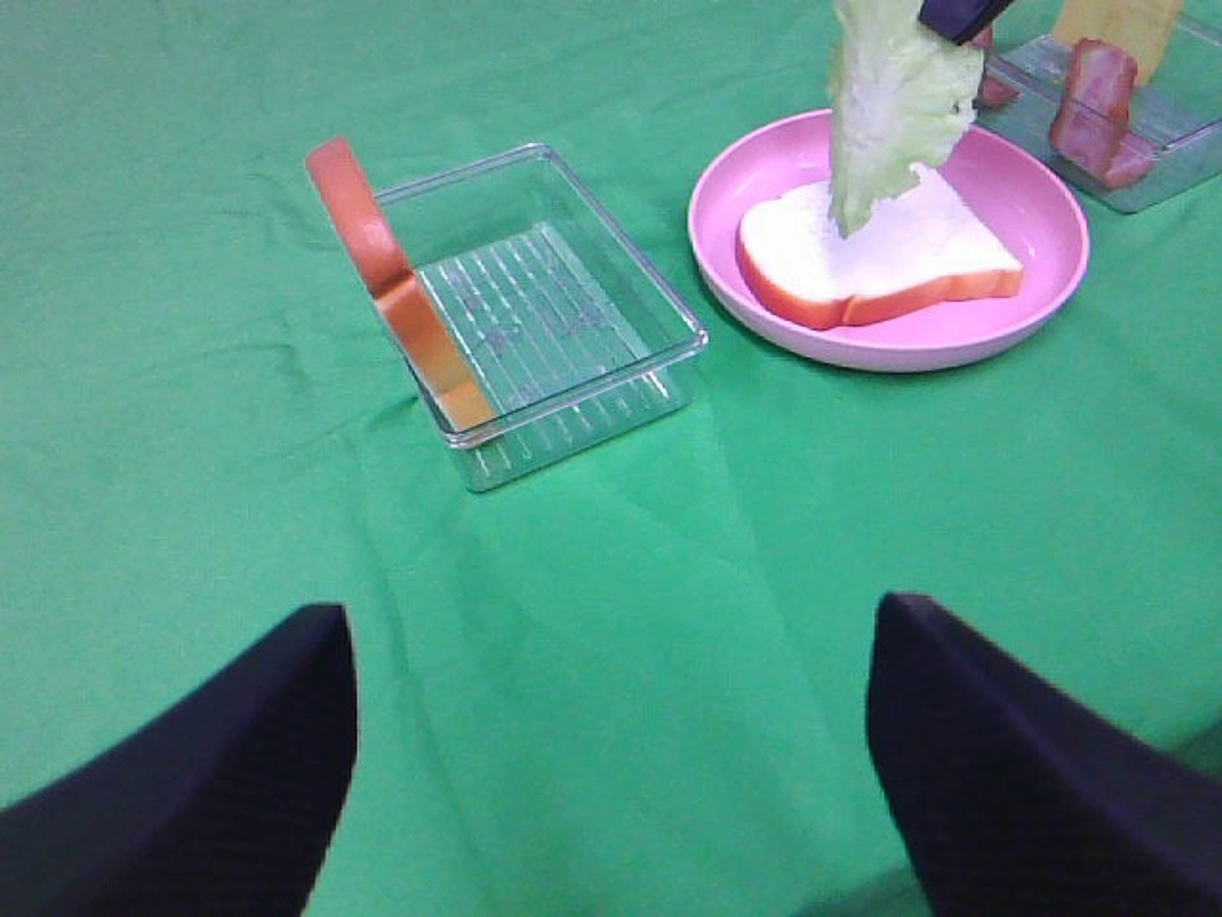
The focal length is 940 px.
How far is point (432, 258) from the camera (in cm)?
55.9
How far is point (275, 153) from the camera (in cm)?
64.6
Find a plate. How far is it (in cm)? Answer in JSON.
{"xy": [999, 180], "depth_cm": 55.0}
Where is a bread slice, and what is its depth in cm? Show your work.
Pixel: (923, 253)
Endpoints: (742, 273), (984, 225)
Size in pixels = √((984 − 742)² + (273 − 225)²) = 247 px
Actual size ≈ 13.1 cm
Distance = focal length × actual size ÷ size in pixels = 940 × 13.1 ÷ 247 = 49.9 cm
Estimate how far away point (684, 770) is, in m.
0.35
